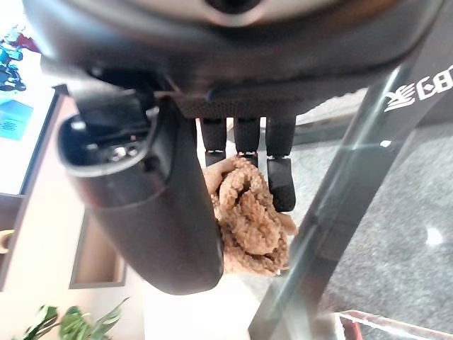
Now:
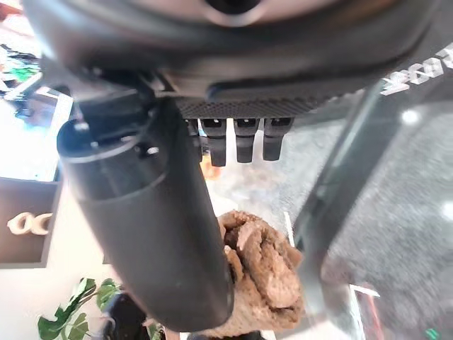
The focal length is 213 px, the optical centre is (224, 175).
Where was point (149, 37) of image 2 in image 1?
on the gripper
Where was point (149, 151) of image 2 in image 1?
moved
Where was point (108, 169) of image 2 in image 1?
moved
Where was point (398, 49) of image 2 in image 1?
on the gripper
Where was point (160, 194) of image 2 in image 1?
on the gripper
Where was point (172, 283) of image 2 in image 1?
on the gripper
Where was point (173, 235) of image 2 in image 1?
on the gripper
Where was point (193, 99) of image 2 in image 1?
on the gripper
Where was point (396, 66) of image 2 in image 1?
on the gripper
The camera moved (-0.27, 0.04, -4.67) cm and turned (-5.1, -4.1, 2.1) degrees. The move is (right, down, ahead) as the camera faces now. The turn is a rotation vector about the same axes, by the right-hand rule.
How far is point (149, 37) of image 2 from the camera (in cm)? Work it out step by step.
Same point in image 1: it moves with the camera, so can't triangulate
Depth ~ 4.7 cm
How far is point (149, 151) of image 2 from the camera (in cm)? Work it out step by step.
Same point in image 1: it moved, so can't triangulate
Depth ~ 5.7 cm
